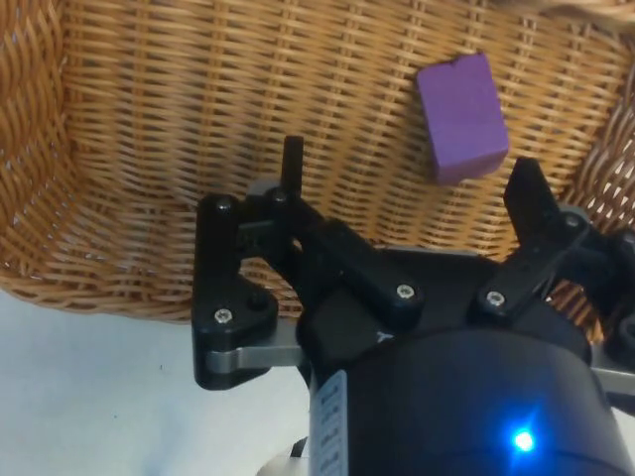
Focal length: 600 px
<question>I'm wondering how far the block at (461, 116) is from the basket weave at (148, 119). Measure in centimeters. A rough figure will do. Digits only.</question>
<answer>13</answer>
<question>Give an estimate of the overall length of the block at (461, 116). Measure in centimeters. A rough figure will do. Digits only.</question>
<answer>5</answer>
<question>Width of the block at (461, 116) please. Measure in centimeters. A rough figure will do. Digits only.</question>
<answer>3</answer>
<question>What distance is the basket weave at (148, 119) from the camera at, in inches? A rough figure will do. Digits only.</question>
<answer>10</answer>
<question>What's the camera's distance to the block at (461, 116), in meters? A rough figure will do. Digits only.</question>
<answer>0.25</answer>
